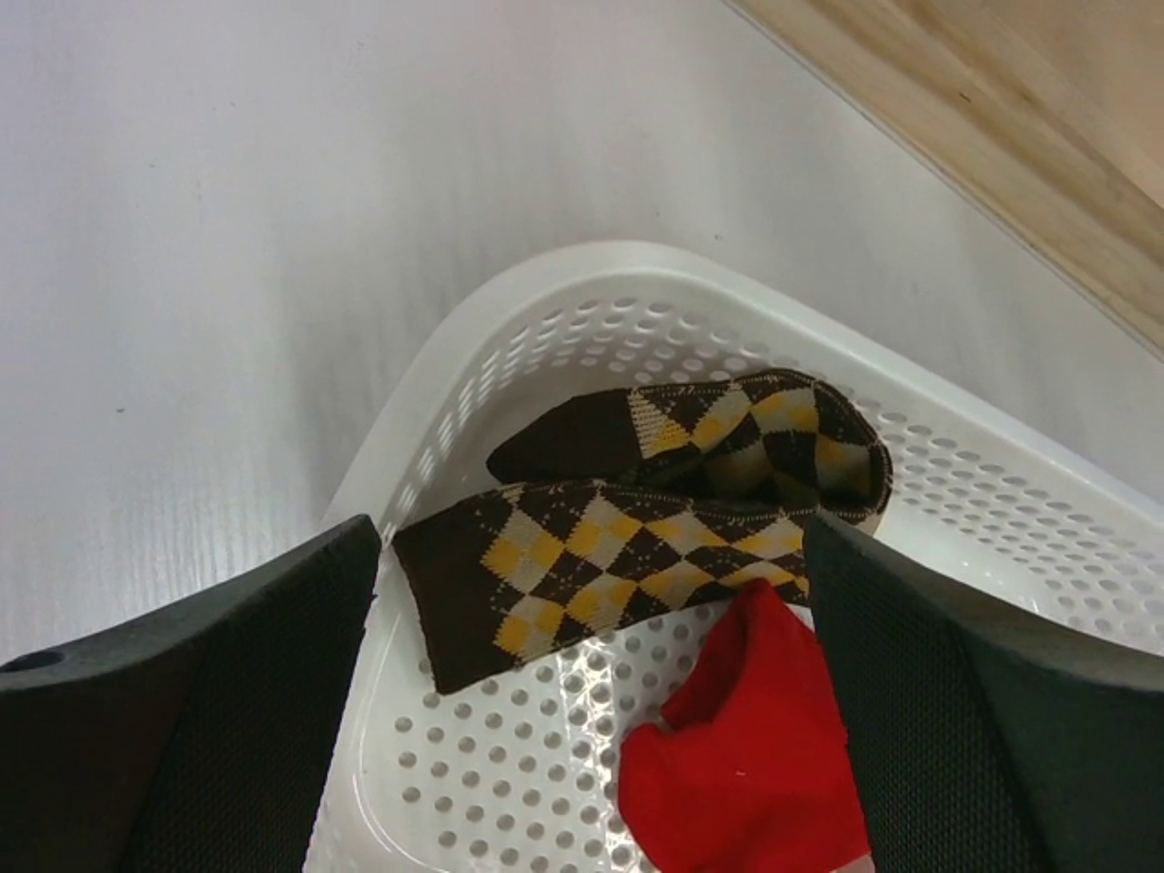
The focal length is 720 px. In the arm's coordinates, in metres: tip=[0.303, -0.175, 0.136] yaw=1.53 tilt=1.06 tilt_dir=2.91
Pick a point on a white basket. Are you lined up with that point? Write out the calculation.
White basket: at (491, 777)
Going straight down, the gripper lands at: (502, 534)
Gap right in the image ~ 0.005 m
Gap up in the image ~ -0.086 m
Image right, in the arm's axes = (cos(yaw), sin(yaw)) = (cos(1.53), sin(1.53)) = (0.041, 0.999)
Image up, in the arm's axes = (-sin(yaw), cos(yaw)) = (-0.999, 0.041)
Move = gap right * image right + gap up * image up = 0.005 * (0.041, 0.999) + (-0.086) * (-0.999, 0.041) = (0.086, 0.001) m
New position = tip + move = (0.303, -0.175) + (0.086, 0.001) = (0.389, -0.174) m
Distance to move = sqrt(0.086**2 + 0.001**2) = 0.086 m
Lined up (within 0.02 m)? 0.086 >= 0.02, so no
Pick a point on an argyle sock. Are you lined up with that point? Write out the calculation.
Argyle sock: at (522, 571)
Going straight down, the gripper lands at: (502, 534)
Gap right in the image ~ 0.009 m
Gap up in the image ~ -0.013 m
Image right, in the arm's axes = (cos(yaw), sin(yaw)) = (cos(1.53), sin(1.53)) = (0.041, 0.999)
Image up, in the arm's axes = (-sin(yaw), cos(yaw)) = (-0.999, 0.041)
Move = gap right * image right + gap up * image up = 0.009 * (0.041, 0.999) + (-0.013) * (-0.999, 0.041) = (0.013, 0.008) m
New position = tip + move = (0.303, -0.175) + (0.013, 0.008) = (0.316, -0.167) m
Distance to move = sqrt(0.013**2 + 0.008**2) = 0.015 m
Lined up (within 0.02 m)? 0.015 < 0.02, so yes
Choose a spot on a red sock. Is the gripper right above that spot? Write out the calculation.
Red sock: at (741, 792)
Going straight down, the gripper lands at: (502, 534)
Gap right in the image ~ 0.086 m
Gap up in the image ~ -0.090 m
Image right, in the arm's axes = (cos(yaw), sin(yaw)) = (cos(1.53), sin(1.53)) = (0.041, 0.999)
Image up, in the arm's axes = (-sin(yaw), cos(yaw)) = (-0.999, 0.041)
Move = gap right * image right + gap up * image up = 0.086 * (0.041, 0.999) + (-0.090) * (-0.999, 0.041) = (0.093, 0.082) m
New position = tip + move = (0.303, -0.175) + (0.093, 0.082) = (0.396, -0.093) m
Distance to move = sqrt(0.093**2 + 0.082**2) = 0.124 m
Lined up (within 0.02 m)? 0.124 >= 0.02, so no
